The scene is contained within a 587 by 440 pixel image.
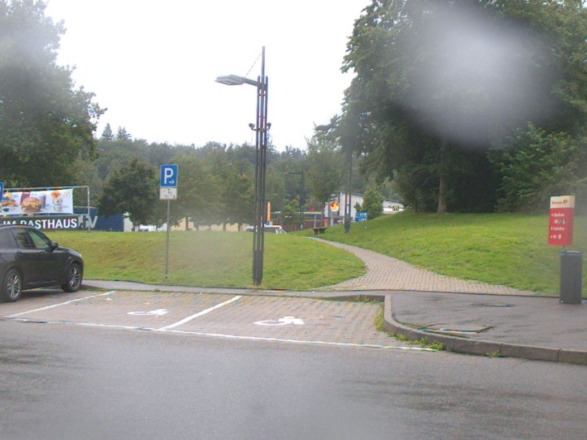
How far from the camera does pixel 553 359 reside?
10656 millimetres

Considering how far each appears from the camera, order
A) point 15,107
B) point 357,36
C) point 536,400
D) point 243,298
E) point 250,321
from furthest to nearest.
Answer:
point 15,107, point 357,36, point 243,298, point 250,321, point 536,400

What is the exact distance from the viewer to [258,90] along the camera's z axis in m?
23.2

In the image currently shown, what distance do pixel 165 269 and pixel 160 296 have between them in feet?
22.3

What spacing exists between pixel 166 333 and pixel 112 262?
16.1m

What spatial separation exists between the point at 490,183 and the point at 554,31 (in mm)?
8772

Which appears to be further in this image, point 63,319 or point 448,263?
point 448,263

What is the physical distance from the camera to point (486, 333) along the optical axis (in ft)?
40.8

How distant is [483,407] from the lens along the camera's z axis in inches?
304

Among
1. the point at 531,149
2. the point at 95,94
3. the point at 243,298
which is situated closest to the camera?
the point at 243,298

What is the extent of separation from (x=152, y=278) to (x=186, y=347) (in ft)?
44.3

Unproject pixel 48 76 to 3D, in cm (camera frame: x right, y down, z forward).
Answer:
(-1510, -846, 5653)

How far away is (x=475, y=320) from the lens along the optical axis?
14.0 m

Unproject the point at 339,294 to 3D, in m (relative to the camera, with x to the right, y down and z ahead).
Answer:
(0.99, 1.54, 19.58)

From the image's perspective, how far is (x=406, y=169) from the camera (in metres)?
53.4

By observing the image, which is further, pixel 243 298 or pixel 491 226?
pixel 491 226

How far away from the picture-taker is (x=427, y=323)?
551 inches

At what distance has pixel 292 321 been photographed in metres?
15.7

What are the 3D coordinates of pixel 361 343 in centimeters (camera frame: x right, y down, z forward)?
(93, 163, 1245)

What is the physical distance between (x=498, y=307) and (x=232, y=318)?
4804 mm

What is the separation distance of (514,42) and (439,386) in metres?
34.8

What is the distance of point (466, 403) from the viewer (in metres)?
7.93
